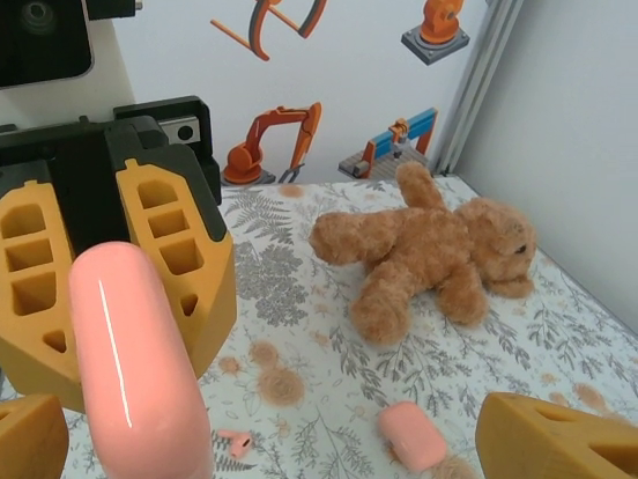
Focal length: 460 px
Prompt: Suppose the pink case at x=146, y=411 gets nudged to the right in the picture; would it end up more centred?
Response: yes

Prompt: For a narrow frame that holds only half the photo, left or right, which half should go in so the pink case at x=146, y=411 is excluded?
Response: right

